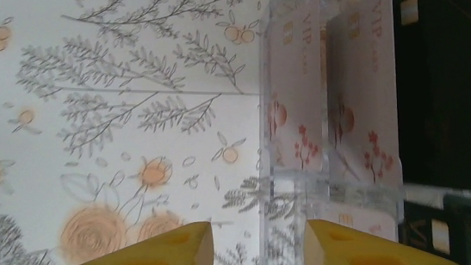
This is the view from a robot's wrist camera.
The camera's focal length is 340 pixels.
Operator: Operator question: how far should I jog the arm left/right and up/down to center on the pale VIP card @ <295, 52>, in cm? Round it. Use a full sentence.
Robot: Aiming the tool tip at the pale VIP card @ <295, 52> without moving forward requires 2 centimeters to the right and 2 centimeters up.
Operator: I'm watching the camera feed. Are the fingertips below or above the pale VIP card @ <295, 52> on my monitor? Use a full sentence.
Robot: The fingertips appear below the pale VIP card @ <295, 52> in the image.
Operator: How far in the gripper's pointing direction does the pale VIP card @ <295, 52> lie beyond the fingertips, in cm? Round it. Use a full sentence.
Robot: The fingertips would come level with the pale VIP card @ <295, 52> after a forward move of 11 centimeters.
